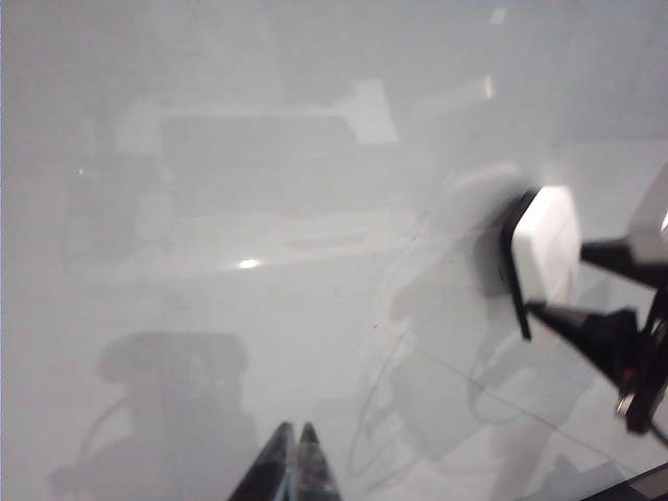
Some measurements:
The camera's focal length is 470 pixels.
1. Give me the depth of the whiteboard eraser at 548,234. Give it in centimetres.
about 32.6 centimetres
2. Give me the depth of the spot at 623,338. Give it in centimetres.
about 28.5 centimetres
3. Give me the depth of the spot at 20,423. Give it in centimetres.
about 23.8 centimetres
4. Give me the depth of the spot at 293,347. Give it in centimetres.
about 28.9 centimetres
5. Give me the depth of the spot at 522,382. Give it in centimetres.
about 39.7 centimetres
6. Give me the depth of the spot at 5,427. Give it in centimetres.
about 23.6 centimetres
